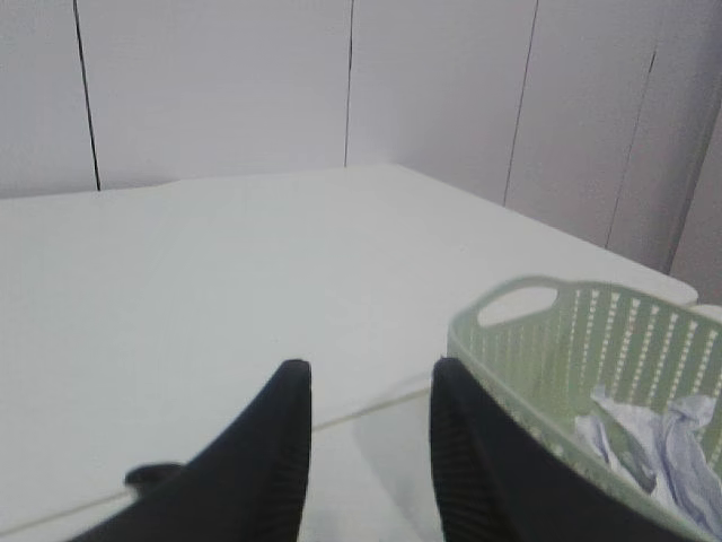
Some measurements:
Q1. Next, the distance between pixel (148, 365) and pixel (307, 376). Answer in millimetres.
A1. 322

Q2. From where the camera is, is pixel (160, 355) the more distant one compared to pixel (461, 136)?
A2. no

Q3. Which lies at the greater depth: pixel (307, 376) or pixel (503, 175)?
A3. pixel (503, 175)

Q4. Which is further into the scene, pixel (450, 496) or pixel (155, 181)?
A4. pixel (155, 181)

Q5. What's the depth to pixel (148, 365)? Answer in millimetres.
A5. 395

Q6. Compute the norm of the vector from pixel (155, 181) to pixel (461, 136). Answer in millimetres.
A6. 568

